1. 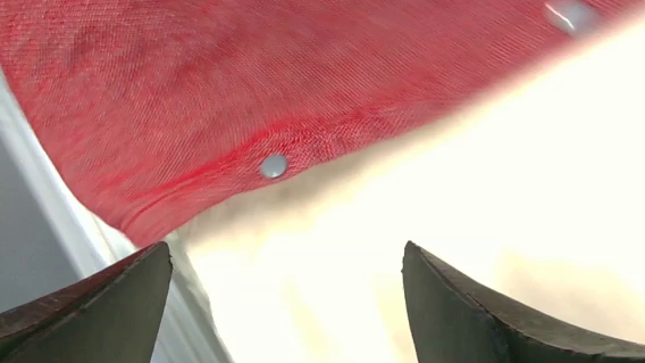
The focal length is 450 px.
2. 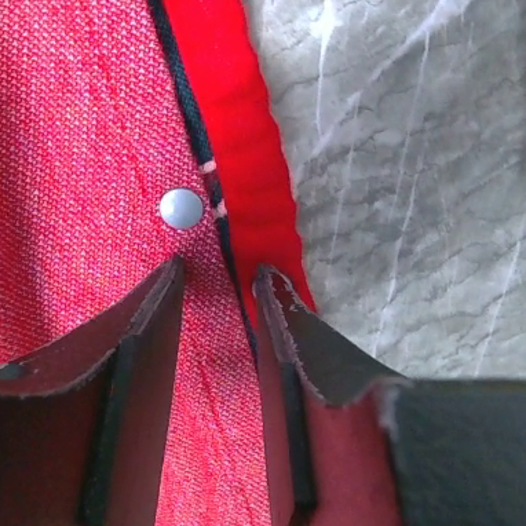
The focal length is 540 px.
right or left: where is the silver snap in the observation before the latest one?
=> Right.
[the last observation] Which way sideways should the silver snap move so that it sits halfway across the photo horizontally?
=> Right.
